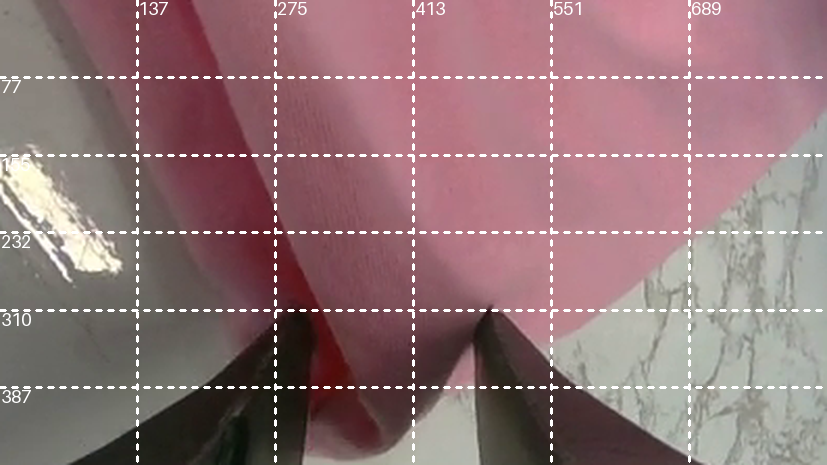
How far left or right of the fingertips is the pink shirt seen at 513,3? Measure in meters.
0.026 meters right
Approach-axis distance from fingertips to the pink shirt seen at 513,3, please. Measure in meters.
approx. 0.063 meters
